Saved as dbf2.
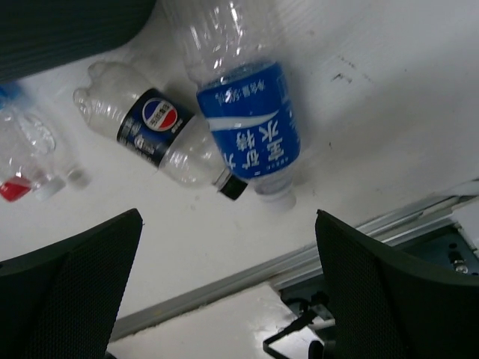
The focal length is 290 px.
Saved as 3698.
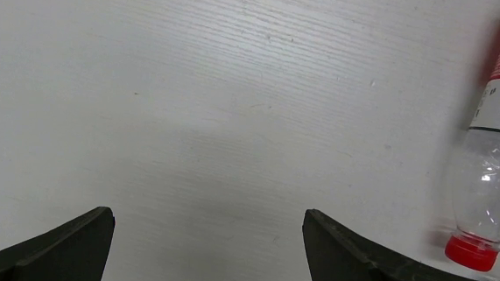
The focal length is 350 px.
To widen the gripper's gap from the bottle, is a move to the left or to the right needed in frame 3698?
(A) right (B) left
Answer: B
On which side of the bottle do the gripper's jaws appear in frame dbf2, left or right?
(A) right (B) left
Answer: A
